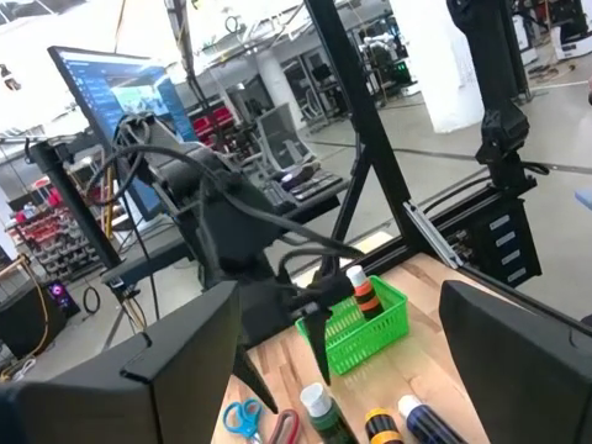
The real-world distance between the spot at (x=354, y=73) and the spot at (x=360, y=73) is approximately 0.01 meters.
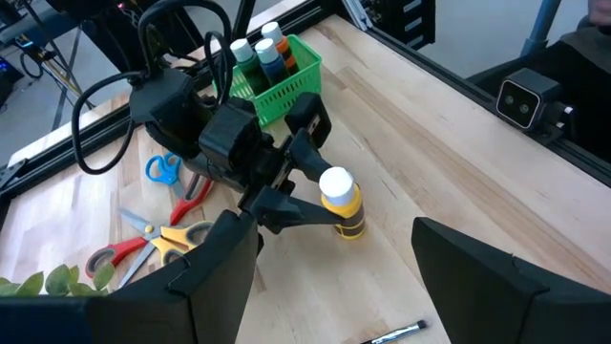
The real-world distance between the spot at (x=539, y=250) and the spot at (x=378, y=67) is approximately 0.33 meters.
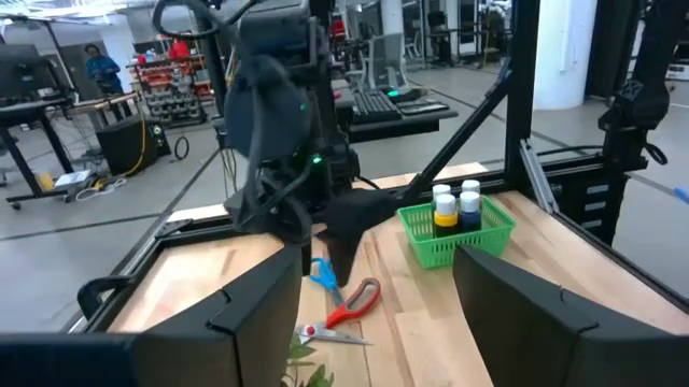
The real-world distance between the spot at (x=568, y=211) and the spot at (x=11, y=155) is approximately 4.57 meters.
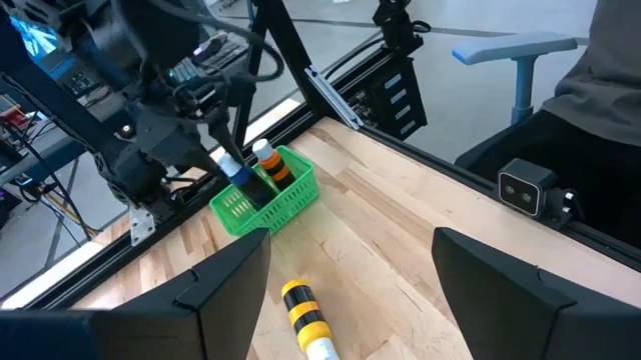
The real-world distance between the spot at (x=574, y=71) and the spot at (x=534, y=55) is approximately 0.09 meters.
